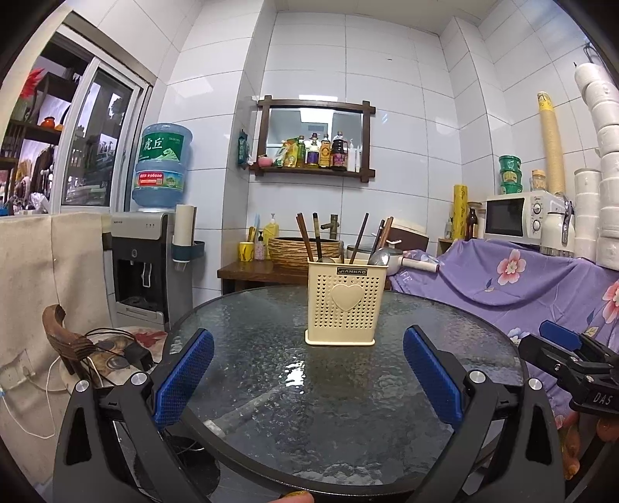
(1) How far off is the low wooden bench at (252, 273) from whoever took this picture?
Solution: approximately 103.8 centimetres
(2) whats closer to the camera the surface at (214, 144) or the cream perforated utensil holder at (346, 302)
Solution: the cream perforated utensil holder at (346, 302)
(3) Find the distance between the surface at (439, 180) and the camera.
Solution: approximately 140.9 centimetres
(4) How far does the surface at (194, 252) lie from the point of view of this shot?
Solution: approximately 93.0 centimetres
